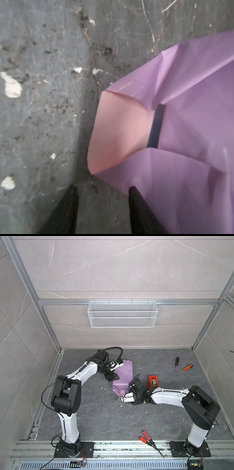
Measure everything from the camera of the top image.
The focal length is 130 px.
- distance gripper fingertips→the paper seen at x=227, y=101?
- ~0.092 m
